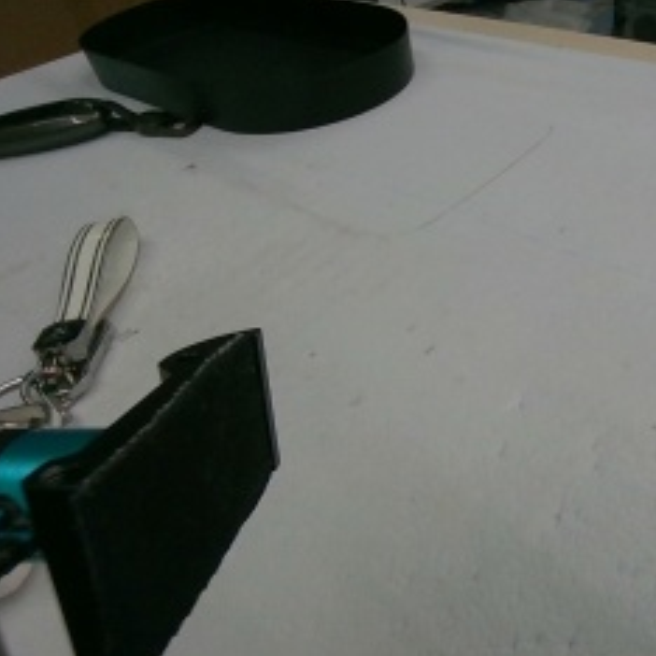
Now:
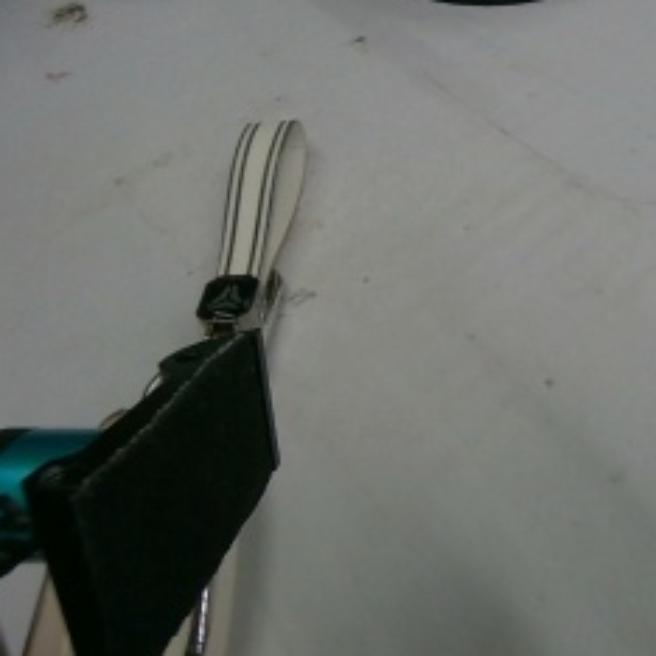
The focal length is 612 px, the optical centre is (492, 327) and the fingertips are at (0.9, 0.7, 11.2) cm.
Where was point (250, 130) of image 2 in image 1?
[86, 228]
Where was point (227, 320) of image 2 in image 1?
[58, 348]
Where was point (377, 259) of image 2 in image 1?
[189, 301]
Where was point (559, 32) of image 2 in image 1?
[344, 141]
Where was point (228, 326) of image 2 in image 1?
[58, 353]
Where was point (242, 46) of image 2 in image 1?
[94, 183]
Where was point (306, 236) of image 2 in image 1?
[135, 296]
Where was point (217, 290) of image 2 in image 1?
[50, 331]
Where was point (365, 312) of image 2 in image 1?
[177, 335]
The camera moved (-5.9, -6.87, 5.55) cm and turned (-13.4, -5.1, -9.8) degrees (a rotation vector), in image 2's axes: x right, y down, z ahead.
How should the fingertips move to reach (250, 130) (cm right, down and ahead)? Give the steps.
Same point in image 1: (86, 228)
Lens distortion: small
Without the rotation = (86, 228) rotated by (13.4, 5.1, 9.8) degrees = (167, 16)
Disparity in y = 16 - 130 = -114 px
Pixels from centre = 16 - 327 = -311 px
Depth = (focal length × move down - pixels from centre × move ahead) / disparity = (612 × (-6.87) - (-311) × 5.55) / (-114) = (-4204.44 - (-1726.05)) / (-114) = -2478.39 / (-114) = 21.7 cm
Right of the camera = (x - centre x) × depth / focal length = (250 - 492) × 21.7 / 612 = -8.6 cm
Down from the camera = (y - centre y) × depth / focal length = (130 - 327) × 21.7 / 612 = -7.0 cm
Offset = (right, down, depth) - fingertips = (-8.6, -7.0, 21.7) - (0.9, 0.7, 11.2) = (-9.5, -7.7, 10.5) cm
Between the fingers? no
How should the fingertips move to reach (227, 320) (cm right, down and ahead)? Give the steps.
Same point in image 1: (58, 348)
Lens distortion: small
Without the rotation = (58, 348) rotated by (13.4, 5.1, 9.8) degrees = (137, 138)
Disparity in y = 138 - 320 = -182 px
Pixels from centre = 138 - 327 = -189 px
Depth = (focal length × move down - pixels from centre × move ahead) / disparity = (612 × (-6.87) - (-189) × 5.55) / (-182) = (-4204.44 - (-1048.95)) / (-182) = -3155.49 / (-182) = 17.3 cm
Right of the camera = (x - centre x) × depth / focal length = (227 - 492) × 17.3 / 612 = -7.5 cm
Down from the camera = (y - centre y) × depth / focal length = (320 - 327) × 17.3 / 612 = -0.2 cm
Offset = (right, down, depth) - fingertips = (-7.5, -0.2, 17.3) - (0.9, 0.7, 11.2) = (-8.4, -0.9, 6.1) cm
Between the fingers? no
